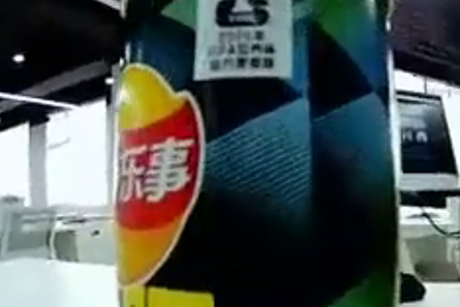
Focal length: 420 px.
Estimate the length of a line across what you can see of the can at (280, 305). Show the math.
Actual size ≈ 5.4 cm
Edges: (120, 305), (396, 305)
Size in the image = 396 − 120 = 276 px
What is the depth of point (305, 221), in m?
0.068
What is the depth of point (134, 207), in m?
0.074
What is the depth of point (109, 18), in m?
3.719
